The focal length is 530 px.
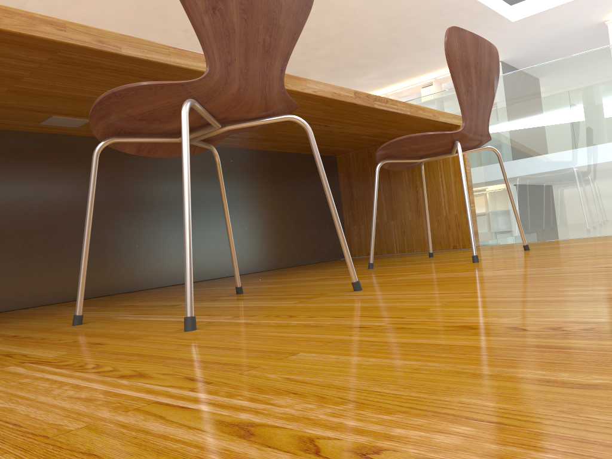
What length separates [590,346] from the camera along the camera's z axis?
422 millimetres

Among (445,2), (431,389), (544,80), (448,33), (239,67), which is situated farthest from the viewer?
(445,2)

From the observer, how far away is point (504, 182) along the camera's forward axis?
242 cm

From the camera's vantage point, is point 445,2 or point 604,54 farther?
point 445,2

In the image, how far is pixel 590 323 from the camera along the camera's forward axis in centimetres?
51

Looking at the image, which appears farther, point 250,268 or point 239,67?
point 250,268

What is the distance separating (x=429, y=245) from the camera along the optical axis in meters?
2.02

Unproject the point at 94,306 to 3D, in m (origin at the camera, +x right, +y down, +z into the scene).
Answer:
(-0.57, 0.21, 1.43)

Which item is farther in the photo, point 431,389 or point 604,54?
point 604,54

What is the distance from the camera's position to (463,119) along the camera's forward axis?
1608mm

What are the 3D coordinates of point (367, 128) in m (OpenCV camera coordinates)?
(0.26, -0.43, 2.23)

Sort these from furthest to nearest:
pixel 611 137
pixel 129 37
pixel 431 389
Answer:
pixel 611 137 > pixel 129 37 > pixel 431 389

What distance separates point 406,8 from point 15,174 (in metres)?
5.95

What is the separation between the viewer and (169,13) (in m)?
6.27

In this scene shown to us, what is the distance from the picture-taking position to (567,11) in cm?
694

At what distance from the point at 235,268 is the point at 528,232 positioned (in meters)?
1.58

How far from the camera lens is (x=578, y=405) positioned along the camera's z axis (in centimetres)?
30

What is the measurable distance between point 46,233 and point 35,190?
14 centimetres

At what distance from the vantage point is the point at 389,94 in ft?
32.2

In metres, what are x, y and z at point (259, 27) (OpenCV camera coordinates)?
(-0.08, -0.36, 0.95)

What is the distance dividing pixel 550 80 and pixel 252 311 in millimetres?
1950

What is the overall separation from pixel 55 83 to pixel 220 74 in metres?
0.61

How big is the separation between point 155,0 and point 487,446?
21.5 feet
